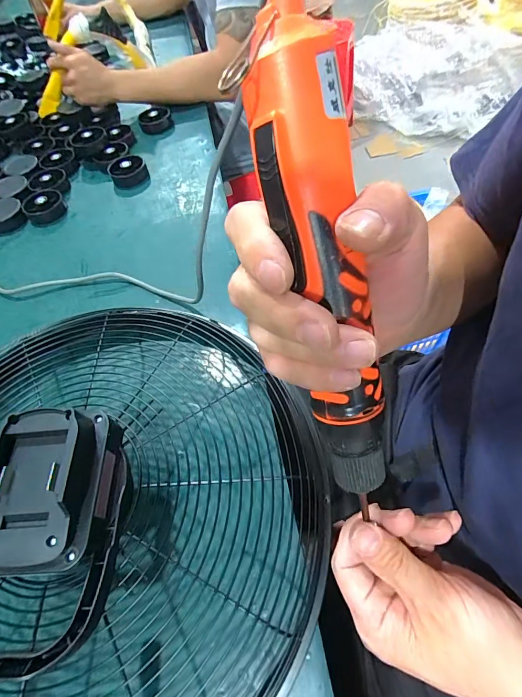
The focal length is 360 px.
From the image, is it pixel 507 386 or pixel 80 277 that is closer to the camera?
pixel 507 386

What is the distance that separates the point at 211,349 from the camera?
1.460ft

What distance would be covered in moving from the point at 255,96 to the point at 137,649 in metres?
0.405

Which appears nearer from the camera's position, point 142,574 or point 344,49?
point 142,574

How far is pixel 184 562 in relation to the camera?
347 millimetres

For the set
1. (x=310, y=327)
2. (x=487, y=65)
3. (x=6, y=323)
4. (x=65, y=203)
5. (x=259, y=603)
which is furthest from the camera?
(x=487, y=65)

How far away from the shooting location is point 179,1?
1050 mm

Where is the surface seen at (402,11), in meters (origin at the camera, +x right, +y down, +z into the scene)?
(0.737, -1.759, 1.895)

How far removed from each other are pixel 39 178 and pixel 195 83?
376 mm

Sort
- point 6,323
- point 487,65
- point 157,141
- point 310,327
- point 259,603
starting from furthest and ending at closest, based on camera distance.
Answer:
point 487,65
point 157,141
point 6,323
point 259,603
point 310,327

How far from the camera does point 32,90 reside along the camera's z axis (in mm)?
821

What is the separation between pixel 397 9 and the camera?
189.3 centimetres

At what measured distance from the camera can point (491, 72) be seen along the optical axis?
5.724ft

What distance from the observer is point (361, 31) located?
1.890 metres

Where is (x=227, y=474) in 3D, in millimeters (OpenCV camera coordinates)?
(-35, 131, 378)

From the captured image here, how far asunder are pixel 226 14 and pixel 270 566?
3.052 feet

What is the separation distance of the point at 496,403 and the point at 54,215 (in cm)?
69.1

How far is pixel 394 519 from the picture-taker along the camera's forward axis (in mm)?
245

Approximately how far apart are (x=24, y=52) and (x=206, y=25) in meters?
0.469

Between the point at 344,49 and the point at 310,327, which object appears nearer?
the point at 310,327

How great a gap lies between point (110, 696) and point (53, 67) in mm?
956

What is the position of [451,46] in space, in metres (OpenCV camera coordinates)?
(0.925, -1.462, 1.757)

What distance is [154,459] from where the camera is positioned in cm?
39.1
